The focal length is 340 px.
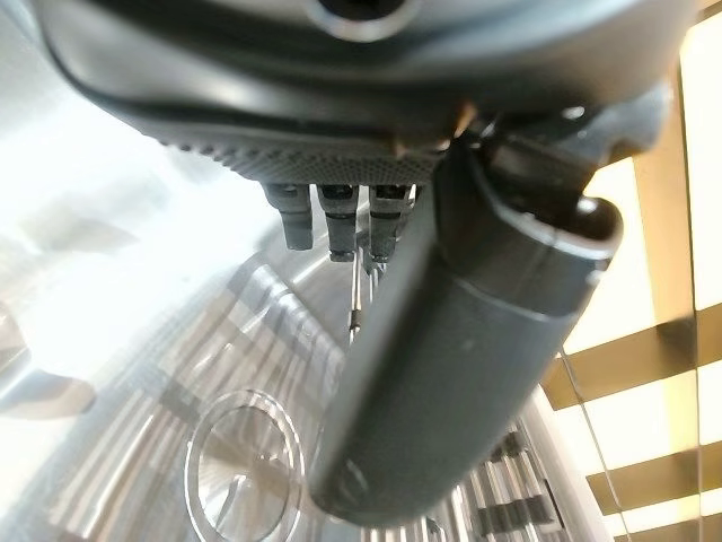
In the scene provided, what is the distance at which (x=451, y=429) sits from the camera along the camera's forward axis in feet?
0.210

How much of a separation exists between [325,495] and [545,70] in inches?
3.48

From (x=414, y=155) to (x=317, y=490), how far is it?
7.7cm

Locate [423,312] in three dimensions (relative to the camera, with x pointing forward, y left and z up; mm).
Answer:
(56, -8, -4)

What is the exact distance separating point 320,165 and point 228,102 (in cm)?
2.4

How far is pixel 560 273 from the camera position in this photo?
1.98 inches

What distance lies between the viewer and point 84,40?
44 mm

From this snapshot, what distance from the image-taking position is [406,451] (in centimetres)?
6.7

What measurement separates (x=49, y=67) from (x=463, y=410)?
0.312 m

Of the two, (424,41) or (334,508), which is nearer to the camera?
(424,41)

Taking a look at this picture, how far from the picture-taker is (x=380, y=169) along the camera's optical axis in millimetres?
71

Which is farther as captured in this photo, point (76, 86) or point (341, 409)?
point (341, 409)

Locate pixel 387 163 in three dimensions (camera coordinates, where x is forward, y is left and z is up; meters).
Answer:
(0.067, -0.002, 0.024)

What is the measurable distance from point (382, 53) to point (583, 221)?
0.038 metres

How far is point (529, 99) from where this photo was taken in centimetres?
4.6

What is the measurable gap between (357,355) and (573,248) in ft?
0.140

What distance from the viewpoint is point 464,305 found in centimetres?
5.3

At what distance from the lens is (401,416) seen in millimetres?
63

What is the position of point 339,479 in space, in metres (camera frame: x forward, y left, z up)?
(0.075, 0.008, -0.041)

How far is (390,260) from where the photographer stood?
6.4 cm

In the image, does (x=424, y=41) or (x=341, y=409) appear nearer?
(x=424, y=41)
